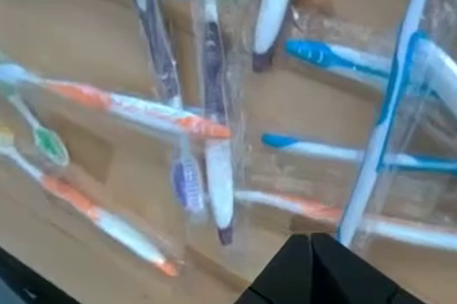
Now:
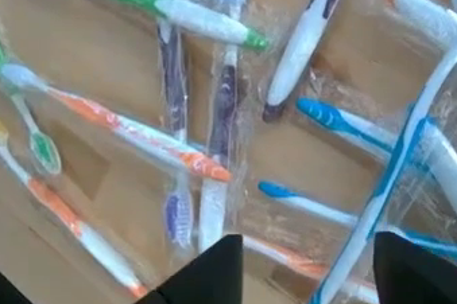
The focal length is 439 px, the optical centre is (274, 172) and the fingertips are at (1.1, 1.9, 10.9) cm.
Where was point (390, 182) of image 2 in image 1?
[390, 109]
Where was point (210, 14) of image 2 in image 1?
out of view
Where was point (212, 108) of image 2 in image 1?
[201, 68]
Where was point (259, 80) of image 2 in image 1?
[242, 30]
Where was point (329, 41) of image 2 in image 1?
out of view
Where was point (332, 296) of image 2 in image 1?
[351, 234]
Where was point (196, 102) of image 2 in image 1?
[184, 66]
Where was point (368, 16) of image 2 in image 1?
out of view
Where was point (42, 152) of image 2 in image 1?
[47, 146]
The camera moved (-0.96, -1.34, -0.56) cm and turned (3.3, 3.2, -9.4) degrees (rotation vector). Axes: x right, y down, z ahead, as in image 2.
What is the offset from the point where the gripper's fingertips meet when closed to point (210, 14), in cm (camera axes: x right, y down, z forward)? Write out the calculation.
In image 1: out of view, so can't triangulate
Depth ≈ 22.3 cm
Right of the camera = (x - centre x) * depth / focal length = (210 - 274) * 22.3 / 439 = -3.3 cm
Down from the camera = (y - centre y) * depth / focal length = (14 - 172) * 22.3 / 439 = -8.0 cm
Offset = (right, down, depth) - fingertips = (-3.3, -8.0, 22.3) - (1.1, 1.9, 10.9) = (-4.4, -9.9, 11.4) cm
Would closing now pinch that exact spot? no
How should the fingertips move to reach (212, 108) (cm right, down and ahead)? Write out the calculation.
In image 1: (201, 68)
Lens distortion: small
Corrected for the turn = (201, 68) rotated by (-3.3, -3.2, 9.4) degrees = (193, 81)
Disparity in y = 81 - 108 = -27 px
Pixels from centre = 81 - 172 = -91 px
Depth = (focal length * move down - pixels from centre * move ahead) / disparity = (439 * (-1.34) - (-91) * (-0.56)) / (-27) = (-588.26 - 50.96) / (-27) = -639.22 / (-27) = 23.7 cm
Right of the camera = (x - centre x) * depth / focal length = (212 - 274) * 23.7 / 439 = -3.3 cm
Down from the camera = (y - centre y) * depth / focal length = (108 - 172) * 23.7 / 439 = -3.5 cm
Offset = (right, down, depth) - fingertips = (-3.3, -3.5, 23.7) - (1.1, 1.9, 10.9) = (-4.4, -5.4, 12.8) cm
Would closing now pinch that exact spot? no
